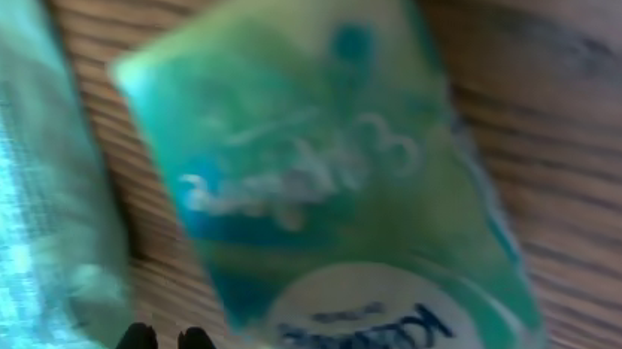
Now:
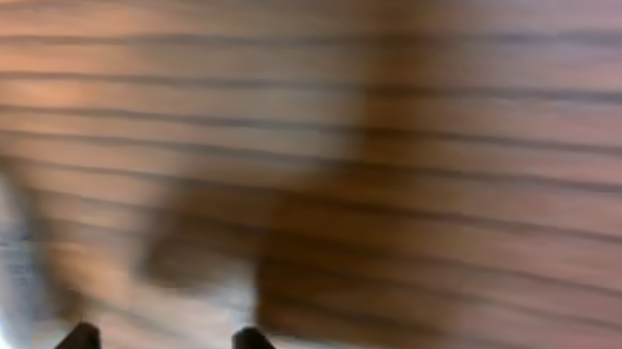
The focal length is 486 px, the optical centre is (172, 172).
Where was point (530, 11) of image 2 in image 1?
out of view
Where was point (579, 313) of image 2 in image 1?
out of view
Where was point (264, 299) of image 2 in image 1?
moved
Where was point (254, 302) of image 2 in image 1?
moved
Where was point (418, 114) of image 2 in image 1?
moved
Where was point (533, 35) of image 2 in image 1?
out of view
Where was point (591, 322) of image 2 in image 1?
out of view
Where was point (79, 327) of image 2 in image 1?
on the gripper
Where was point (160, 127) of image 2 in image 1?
out of view
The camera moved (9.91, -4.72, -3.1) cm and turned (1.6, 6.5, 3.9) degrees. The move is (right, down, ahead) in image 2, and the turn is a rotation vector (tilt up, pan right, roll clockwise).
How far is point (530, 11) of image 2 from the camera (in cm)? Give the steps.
In image 1: out of view, so can't triangulate
Depth by eye ~ 7.0 cm
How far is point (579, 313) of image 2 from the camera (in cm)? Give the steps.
In image 1: out of view, so can't triangulate
Depth by eye ~ 7.9 cm
